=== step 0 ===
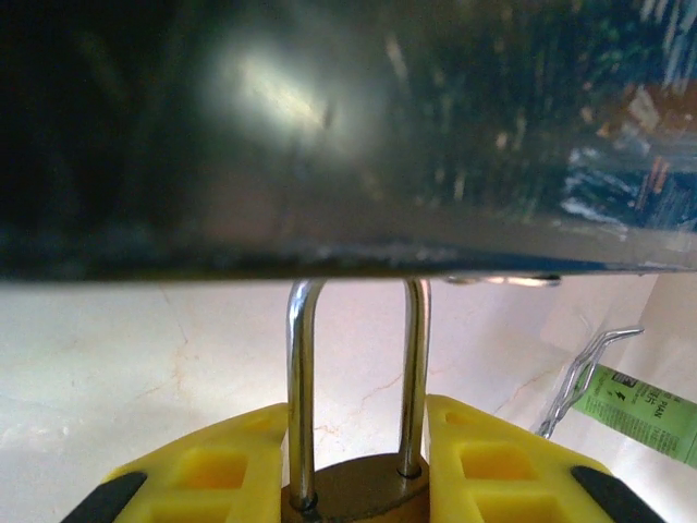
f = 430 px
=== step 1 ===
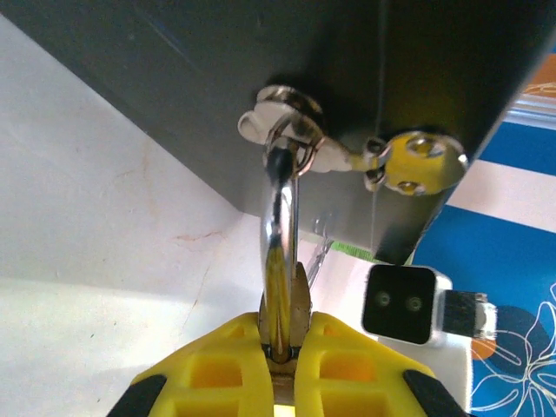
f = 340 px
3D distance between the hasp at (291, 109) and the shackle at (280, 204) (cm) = 1.6
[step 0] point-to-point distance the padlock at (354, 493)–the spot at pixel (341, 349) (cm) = 7.9
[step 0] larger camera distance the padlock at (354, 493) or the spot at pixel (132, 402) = spot at pixel (132, 402)
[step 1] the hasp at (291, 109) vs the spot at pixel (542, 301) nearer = hasp at (291, 109)
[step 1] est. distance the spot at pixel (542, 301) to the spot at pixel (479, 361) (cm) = 15.2
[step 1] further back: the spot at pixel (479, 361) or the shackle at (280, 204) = spot at pixel (479, 361)
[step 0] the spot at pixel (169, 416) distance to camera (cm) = 11.4
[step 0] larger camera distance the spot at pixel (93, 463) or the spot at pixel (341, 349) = spot at pixel (341, 349)
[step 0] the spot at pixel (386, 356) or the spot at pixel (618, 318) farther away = spot at pixel (618, 318)
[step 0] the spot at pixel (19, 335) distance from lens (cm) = 8.5
